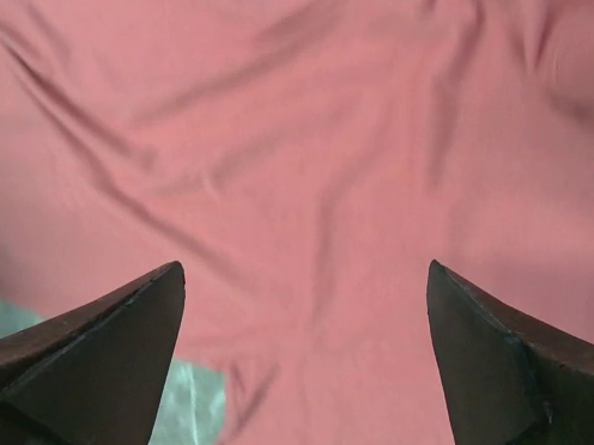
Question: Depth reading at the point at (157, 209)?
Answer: 36.2 centimetres.

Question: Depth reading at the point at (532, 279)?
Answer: 26.8 centimetres.

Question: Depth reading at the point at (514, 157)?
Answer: 26.2 centimetres.

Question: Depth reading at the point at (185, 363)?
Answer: 37.5 centimetres.

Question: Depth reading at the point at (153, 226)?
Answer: 36.6 centimetres.

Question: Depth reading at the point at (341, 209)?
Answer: 30.6 centimetres.

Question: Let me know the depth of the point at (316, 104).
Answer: 30.2 centimetres.

